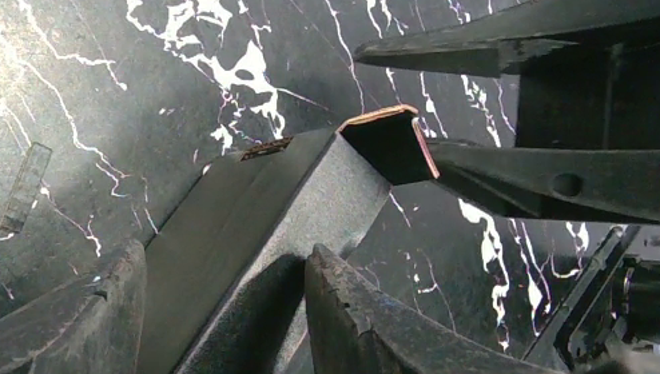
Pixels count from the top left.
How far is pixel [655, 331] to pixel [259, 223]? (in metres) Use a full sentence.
The distance of pixel [655, 331] from pixel [259, 223] is about 0.406 metres.
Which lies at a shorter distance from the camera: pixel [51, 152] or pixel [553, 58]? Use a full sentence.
Comparing pixel [51, 152] and pixel [553, 58], the smaller distance from the camera belongs to pixel [51, 152].
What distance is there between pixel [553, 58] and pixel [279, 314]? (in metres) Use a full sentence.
From pixel [553, 58] to pixel [279, 314] it is 0.157 metres.
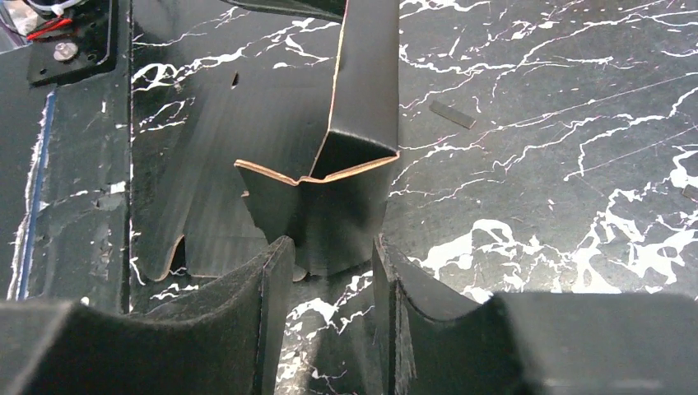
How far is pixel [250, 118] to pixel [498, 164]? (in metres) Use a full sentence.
The distance of pixel [250, 118] from pixel [498, 164] is about 0.164 metres.
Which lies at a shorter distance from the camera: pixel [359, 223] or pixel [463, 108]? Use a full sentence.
Comparing pixel [359, 223] and pixel [463, 108], the smaller distance from the camera belongs to pixel [359, 223].
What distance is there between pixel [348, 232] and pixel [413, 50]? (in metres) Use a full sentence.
From pixel [348, 232] to pixel [413, 50] it is 0.167 metres.
